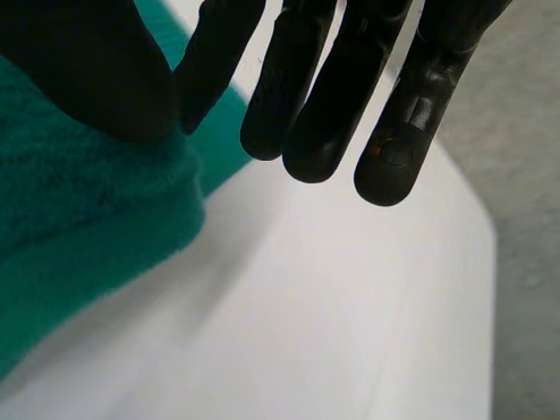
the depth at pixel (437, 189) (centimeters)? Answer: It's roughly 52.7 cm from the lens.
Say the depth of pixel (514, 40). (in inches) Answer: Depth: 21.2 in.
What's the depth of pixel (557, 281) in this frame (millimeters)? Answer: The camera is 656 mm from pixel (557, 281).
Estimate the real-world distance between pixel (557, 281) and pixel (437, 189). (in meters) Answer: Roughly 0.274 m.
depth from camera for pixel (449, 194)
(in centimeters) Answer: Its depth is about 55.3 cm.
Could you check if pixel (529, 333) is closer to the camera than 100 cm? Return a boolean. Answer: True
